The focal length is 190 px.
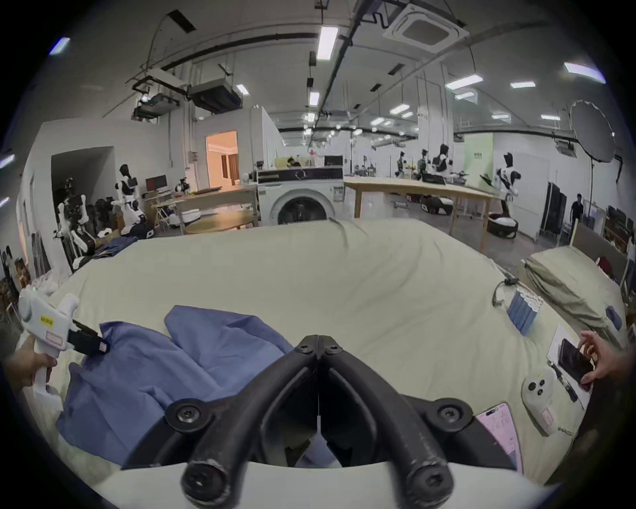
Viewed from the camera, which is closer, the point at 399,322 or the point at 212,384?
the point at 212,384

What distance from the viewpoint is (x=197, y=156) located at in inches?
193.67

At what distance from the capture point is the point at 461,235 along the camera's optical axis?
93.17 inches

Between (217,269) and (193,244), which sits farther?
(193,244)

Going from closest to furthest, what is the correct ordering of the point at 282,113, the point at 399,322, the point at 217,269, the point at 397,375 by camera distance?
the point at 397,375 < the point at 399,322 < the point at 217,269 < the point at 282,113

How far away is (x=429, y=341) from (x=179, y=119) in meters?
7.051

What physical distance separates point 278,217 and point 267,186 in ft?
0.773

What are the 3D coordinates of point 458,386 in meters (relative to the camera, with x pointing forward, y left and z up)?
(0.175, -0.202, -0.189)

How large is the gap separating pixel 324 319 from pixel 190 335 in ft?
0.804

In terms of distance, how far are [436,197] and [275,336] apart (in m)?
4.251

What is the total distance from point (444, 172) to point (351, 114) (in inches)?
227.87

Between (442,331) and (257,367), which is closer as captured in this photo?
(257,367)

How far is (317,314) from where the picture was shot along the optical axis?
0.339 m

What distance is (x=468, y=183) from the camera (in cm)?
334.8

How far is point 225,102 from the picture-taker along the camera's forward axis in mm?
3804

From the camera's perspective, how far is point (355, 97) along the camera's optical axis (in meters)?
6.485

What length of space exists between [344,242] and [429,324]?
40.2 centimetres

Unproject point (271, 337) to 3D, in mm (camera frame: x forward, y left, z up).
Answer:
(275, 73, -131)

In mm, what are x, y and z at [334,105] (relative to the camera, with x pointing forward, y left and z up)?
(6675, -717, 6637)

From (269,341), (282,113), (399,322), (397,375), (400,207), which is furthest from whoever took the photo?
(282,113)

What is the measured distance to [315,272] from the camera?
47.3 cm

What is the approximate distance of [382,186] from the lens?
1.204 m

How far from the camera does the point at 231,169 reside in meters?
5.922
